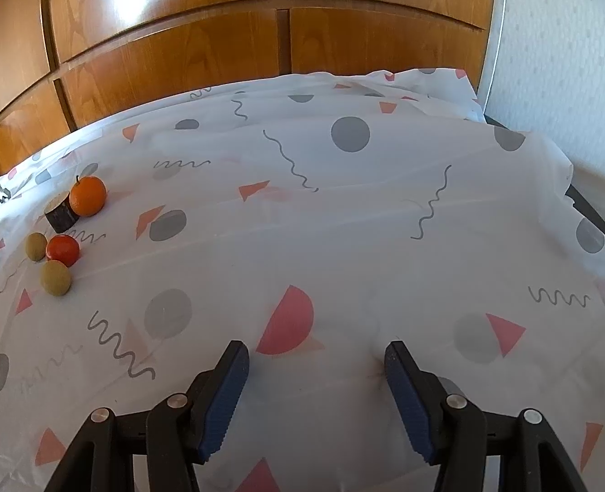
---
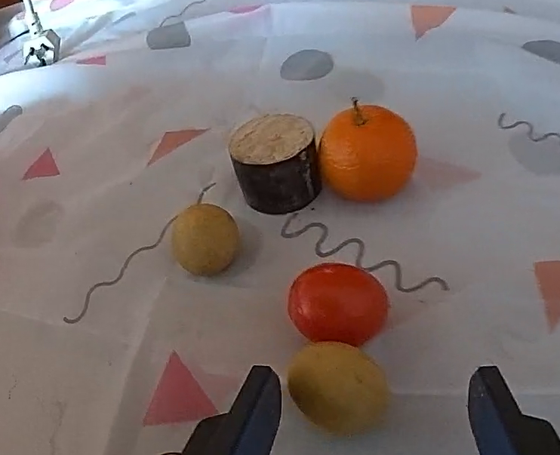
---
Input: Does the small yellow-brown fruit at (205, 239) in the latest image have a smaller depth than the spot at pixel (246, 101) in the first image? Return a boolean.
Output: True
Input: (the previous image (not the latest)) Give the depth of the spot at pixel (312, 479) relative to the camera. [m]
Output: 0.079
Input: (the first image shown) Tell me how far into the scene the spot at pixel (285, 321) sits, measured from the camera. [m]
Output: 0.131
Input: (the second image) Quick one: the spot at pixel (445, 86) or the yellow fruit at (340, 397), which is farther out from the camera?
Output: spot at pixel (445, 86)
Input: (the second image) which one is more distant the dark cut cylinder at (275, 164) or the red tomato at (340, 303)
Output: dark cut cylinder
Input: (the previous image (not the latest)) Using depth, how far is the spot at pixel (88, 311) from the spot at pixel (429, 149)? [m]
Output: 0.272
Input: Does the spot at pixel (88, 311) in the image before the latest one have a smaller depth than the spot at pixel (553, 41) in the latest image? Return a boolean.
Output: True
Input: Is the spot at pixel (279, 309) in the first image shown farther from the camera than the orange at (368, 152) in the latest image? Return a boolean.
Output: False
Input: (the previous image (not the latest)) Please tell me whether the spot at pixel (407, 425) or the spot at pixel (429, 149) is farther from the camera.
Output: spot at pixel (429, 149)
